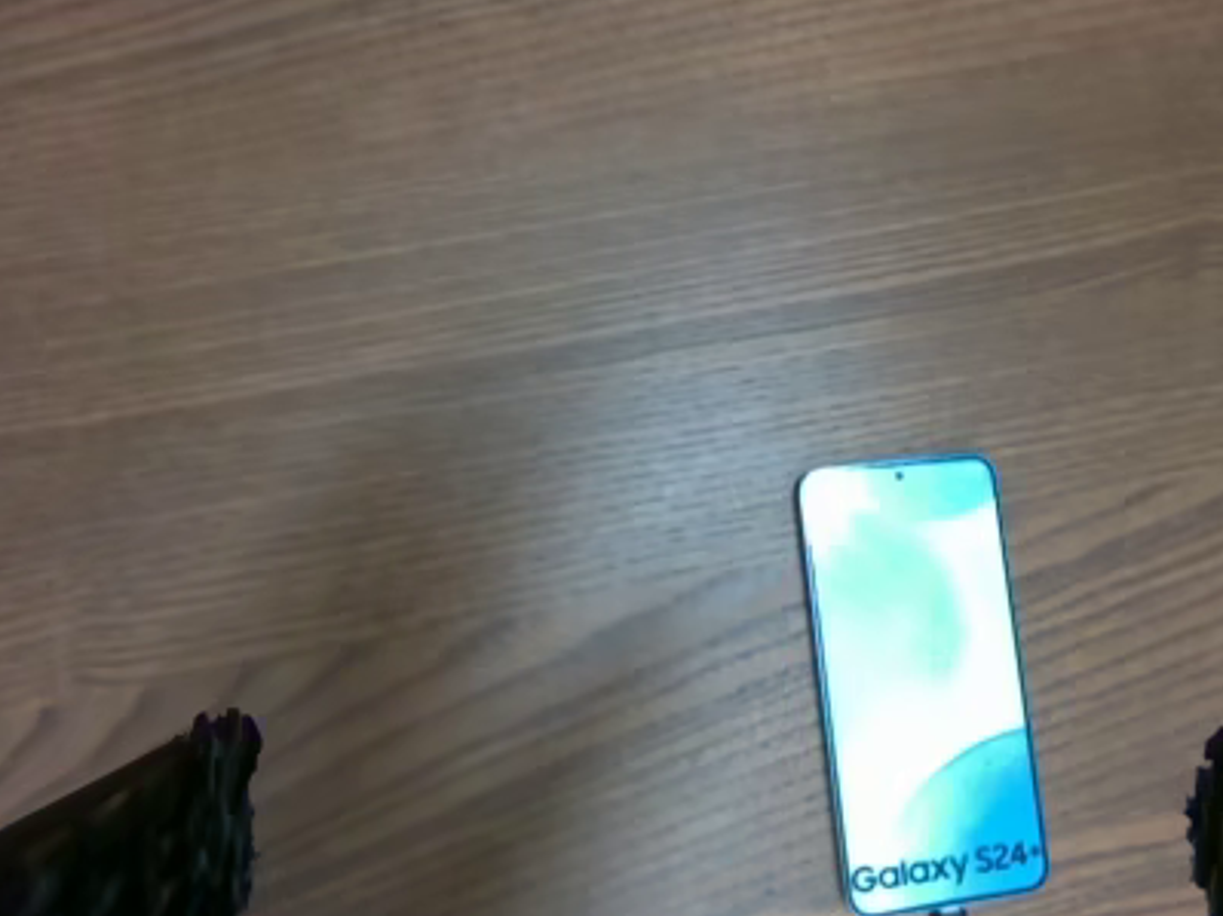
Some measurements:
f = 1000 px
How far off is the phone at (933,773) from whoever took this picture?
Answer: I'd estimate 35.3 centimetres.
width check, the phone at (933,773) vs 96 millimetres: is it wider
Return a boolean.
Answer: False
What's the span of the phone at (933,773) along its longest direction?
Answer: Estimated 15.6 centimetres.
